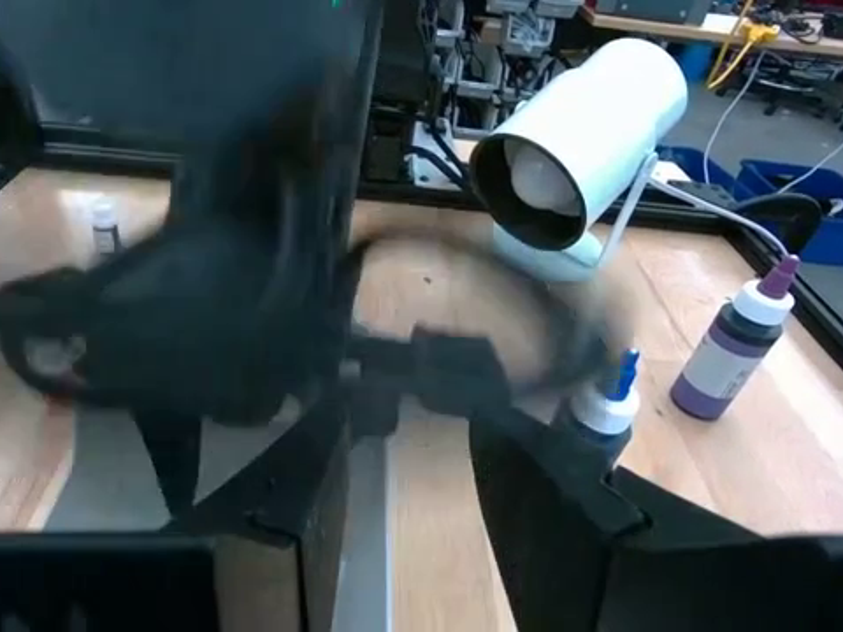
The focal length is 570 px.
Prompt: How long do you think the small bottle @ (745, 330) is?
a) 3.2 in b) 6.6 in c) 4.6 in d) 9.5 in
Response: c)

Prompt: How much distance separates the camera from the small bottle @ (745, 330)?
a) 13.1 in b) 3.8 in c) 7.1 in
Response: a)

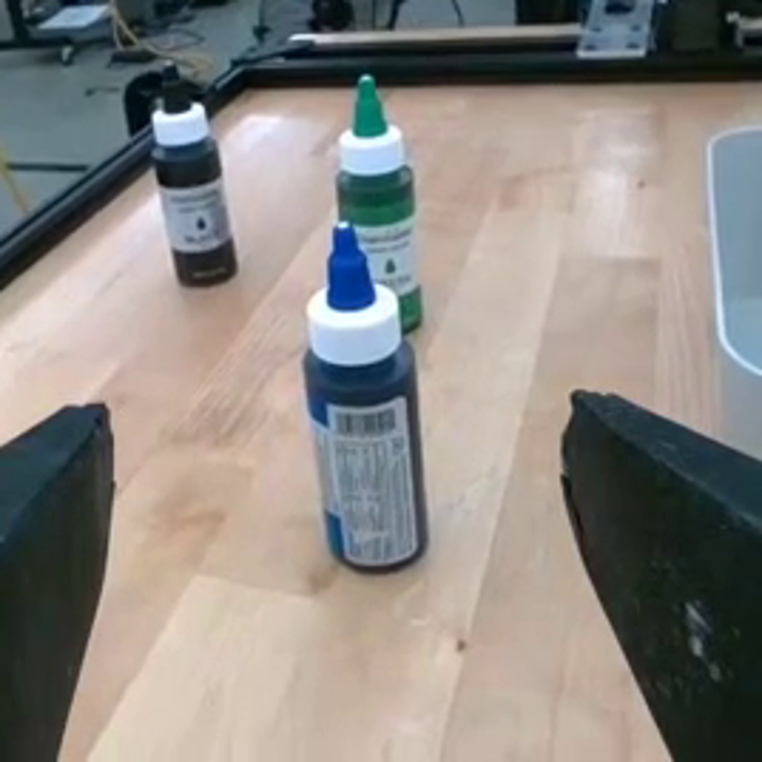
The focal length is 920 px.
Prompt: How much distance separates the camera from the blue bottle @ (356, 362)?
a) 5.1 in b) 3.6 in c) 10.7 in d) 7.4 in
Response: c)

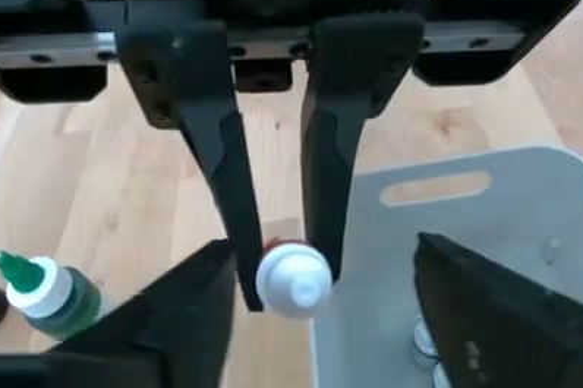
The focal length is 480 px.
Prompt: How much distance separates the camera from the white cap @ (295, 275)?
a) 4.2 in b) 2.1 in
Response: a)

